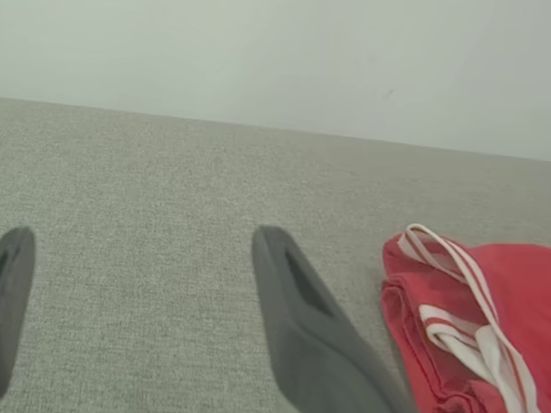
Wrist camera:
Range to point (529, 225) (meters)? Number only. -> 0.408
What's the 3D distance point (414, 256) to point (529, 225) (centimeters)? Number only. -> 15.8
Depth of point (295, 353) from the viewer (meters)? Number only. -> 0.087
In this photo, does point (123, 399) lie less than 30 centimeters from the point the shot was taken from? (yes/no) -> yes
